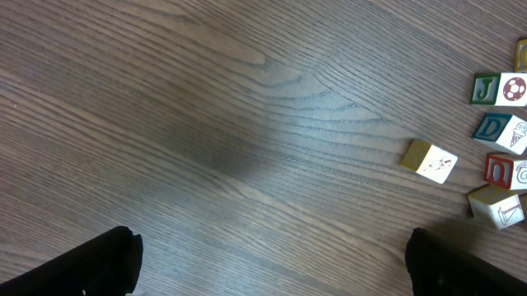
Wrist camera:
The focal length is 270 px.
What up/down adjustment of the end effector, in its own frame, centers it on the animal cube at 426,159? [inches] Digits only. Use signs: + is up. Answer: -1.9
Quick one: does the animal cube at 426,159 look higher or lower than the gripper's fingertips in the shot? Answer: higher
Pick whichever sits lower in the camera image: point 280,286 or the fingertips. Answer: point 280,286
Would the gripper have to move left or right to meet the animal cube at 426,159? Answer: right
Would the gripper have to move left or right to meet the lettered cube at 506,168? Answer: right
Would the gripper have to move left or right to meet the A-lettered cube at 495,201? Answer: right
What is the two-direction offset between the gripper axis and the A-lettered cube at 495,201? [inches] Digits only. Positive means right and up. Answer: 9.1, -3.6
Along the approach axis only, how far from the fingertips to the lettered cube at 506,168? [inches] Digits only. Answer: 6.3
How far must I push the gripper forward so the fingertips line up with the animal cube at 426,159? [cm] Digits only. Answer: 15.0
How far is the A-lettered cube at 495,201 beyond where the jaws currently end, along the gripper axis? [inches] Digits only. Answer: 5.7
